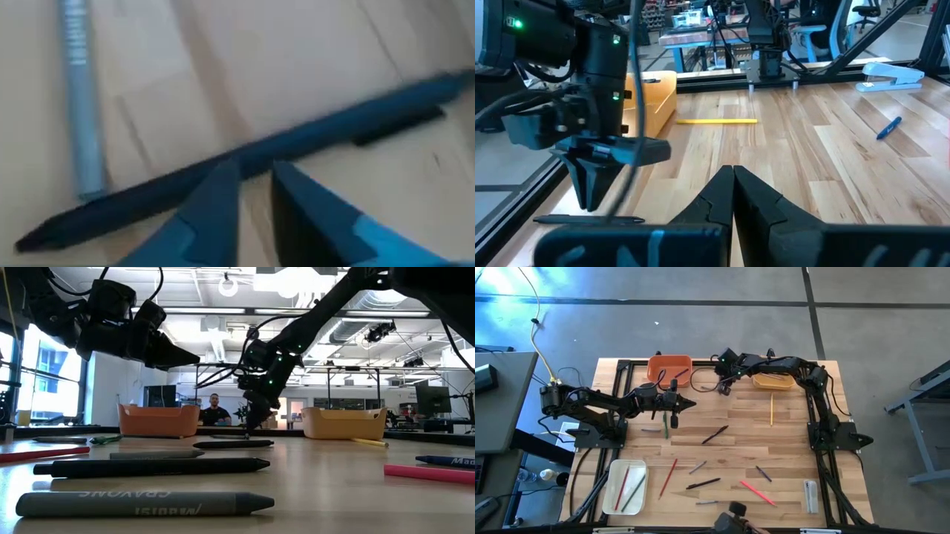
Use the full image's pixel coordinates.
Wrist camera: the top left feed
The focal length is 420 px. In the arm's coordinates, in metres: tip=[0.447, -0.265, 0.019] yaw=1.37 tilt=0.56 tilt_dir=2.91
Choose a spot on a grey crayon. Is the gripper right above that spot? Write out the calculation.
Grey crayon: at (76, 67)
Spot straight below the gripper: (252, 180)
Error right in the picture: about -0.055 m
Error up in the picture: about 0.035 m
Picture right, in the arm's axes = (cos(yaw), sin(yaw)) = (cos(1.37), sin(1.37)) = (0.199, 0.980)
Picture up, in the arm's axes = (-sin(yaw), cos(yaw)) = (-0.980, 0.199)
Move = error right * picture right + error up * picture up = -0.055 * (0.199, 0.980) + 0.035 * (-0.980, 0.199) = (-0.045, -0.047) m
Goal = tip + move = (0.447, -0.265) + (-0.045, -0.047) = (0.402, -0.312) m
Distance to move = sqrt((-0.045)^2 + (-0.047)^2) = 0.065 m
Lined up (within 0.02 m)? 0.065 >= 0.02, so no
